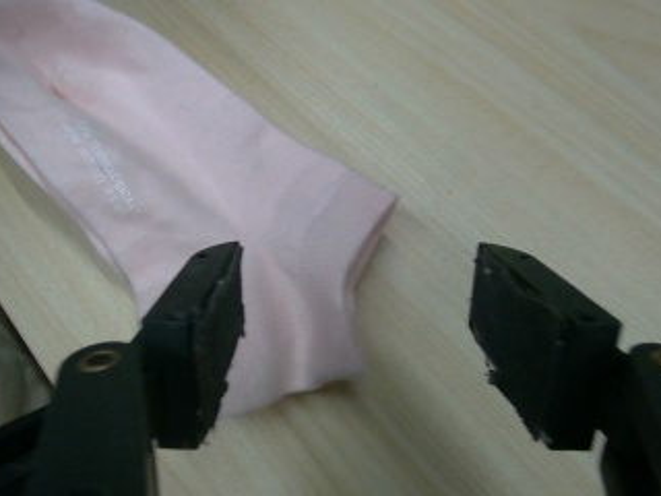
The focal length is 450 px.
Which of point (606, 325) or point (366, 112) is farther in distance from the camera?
point (366, 112)

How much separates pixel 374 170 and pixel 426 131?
0.088ft

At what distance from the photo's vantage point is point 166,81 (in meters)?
0.183

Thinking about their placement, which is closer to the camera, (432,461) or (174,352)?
(174,352)

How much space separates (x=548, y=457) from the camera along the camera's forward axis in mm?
139

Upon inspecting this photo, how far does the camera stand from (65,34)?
0.183 meters

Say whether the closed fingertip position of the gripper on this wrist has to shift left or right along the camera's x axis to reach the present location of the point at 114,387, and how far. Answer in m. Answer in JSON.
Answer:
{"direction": "left", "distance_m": 0.035}

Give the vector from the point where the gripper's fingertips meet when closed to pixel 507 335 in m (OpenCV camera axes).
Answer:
(0.028, 0.010, -0.027)

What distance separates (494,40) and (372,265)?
112 millimetres

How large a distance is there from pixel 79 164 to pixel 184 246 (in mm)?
54

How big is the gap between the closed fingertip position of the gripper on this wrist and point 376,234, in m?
0.054

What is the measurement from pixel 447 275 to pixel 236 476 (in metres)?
0.096

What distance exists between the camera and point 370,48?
7.53 inches

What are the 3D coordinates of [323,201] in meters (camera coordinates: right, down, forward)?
(-0.003, -0.017, 0.169)

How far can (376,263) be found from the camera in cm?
16.1

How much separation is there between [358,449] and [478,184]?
102 mm

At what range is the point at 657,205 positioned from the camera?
163 mm

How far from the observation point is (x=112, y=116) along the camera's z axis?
0.179 metres

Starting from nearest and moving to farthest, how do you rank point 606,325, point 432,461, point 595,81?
point 606,325
point 432,461
point 595,81

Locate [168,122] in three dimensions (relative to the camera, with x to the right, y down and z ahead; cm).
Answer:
(-6.5, -5.0, 17.9)

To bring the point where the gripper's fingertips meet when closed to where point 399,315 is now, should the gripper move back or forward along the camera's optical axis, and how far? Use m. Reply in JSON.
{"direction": "forward", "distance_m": 0.042}

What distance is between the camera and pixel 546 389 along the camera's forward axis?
0.239ft

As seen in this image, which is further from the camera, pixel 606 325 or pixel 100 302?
pixel 100 302

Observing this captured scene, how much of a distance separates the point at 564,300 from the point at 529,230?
96 mm

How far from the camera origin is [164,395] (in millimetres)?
70

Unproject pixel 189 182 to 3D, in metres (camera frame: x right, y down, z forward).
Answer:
(-0.054, -0.025, 0.170)

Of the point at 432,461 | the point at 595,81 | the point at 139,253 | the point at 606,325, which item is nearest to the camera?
the point at 606,325
